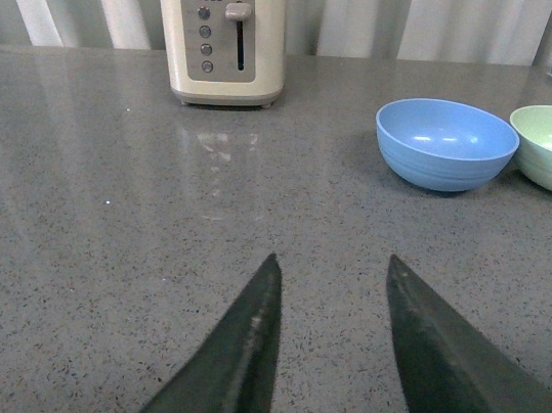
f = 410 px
Would the blue bowl make it through a 30 cm-wide passage? yes
Tell me how far into the scene the blue bowl sits, measured from the camera. Measure in centimeters. Leave out the unit. 45
